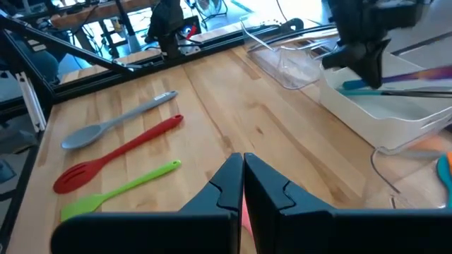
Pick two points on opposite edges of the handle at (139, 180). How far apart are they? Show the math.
Physical size ~ 13.8 cm
Edge pixels: (104, 196), (180, 162)
Size in the image = sqrt((180 - 104)**2 + (196 - 162)**2) = 83 px
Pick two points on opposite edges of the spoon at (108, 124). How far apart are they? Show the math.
Physical size ~ 27.2 cm
Edge pixels: (63, 147), (175, 91)
Size in the image = sqrt((175 - 63)**2 + (147 - 91)**2) = 125 px
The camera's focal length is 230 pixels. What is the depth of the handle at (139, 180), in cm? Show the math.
Depth = focal length * physical size / size in the image = 230 * 13.8 / 83 = 38.2 cm
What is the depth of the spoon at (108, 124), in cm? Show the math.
Depth = focal length * physical size / size in the image = 230 * 27.2 / 125 = 50.0 cm
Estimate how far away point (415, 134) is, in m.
0.340
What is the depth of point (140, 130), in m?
0.503
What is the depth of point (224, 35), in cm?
77.6
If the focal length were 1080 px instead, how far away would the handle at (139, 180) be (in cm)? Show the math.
Depth = focal length * physical size / size in the image = 1080 * 13.8 / 83 = 179.6 cm
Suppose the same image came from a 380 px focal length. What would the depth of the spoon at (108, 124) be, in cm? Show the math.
Depth = focal length * physical size / size in the image = 380 * 27.2 / 125 = 82.7 cm
